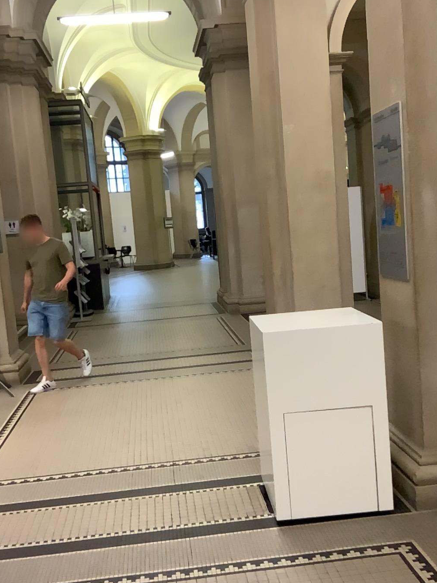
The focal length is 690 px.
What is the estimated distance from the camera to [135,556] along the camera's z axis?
129 inches

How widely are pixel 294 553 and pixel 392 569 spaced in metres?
0.45

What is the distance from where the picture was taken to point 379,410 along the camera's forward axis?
3488 millimetres

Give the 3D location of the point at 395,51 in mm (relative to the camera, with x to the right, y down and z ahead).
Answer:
(923, -1248, 3647)

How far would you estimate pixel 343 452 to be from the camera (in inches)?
138

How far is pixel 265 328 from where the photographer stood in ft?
11.5

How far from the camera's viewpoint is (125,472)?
4409 mm

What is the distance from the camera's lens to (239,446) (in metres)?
4.76

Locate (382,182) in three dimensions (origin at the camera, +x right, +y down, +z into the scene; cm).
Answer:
(93, -62, 395)

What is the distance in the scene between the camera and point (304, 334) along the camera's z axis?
11.3ft

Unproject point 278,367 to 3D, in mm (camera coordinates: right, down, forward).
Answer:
(294, 375, 3418)

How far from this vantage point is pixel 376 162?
398cm

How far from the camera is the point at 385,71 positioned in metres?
3.76
